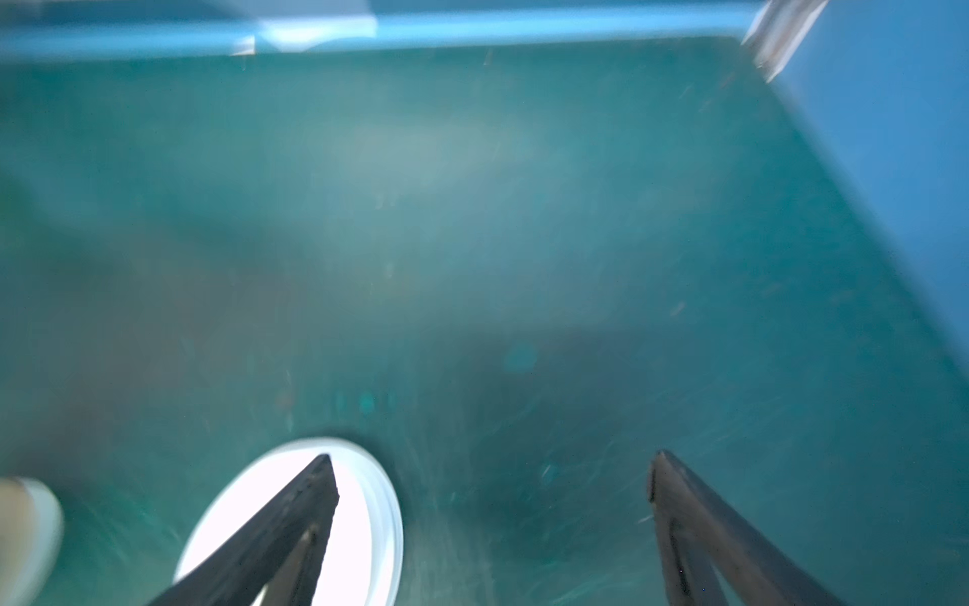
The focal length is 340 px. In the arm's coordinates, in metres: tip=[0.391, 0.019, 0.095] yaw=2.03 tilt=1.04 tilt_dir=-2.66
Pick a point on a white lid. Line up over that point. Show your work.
White lid: at (367, 524)
Spot straight below the gripper: (491, 497)
Error right in the image ≈ -0.053 m
Error up in the image ≈ -0.011 m
Image right, in the arm's axes = (cos(yaw), sin(yaw)) = (cos(2.03), sin(2.03)) = (-0.443, 0.896)
Image up, in the arm's axes = (-sin(yaw), cos(yaw)) = (-0.896, -0.443)
Move = error right × image right + error up × image up = -0.053 × (-0.443, 0.896) + (-0.011) × (-0.896, -0.443) = (0.033, -0.043) m
Goal = tip + move = (0.391, 0.019) + (0.033, -0.043) = (0.424, -0.024) m
Length of the move = √(0.033² + (-0.043)²) = 0.054 m
Already lined up (within 0.02 m)? 0.054 ≥ 0.02, so no
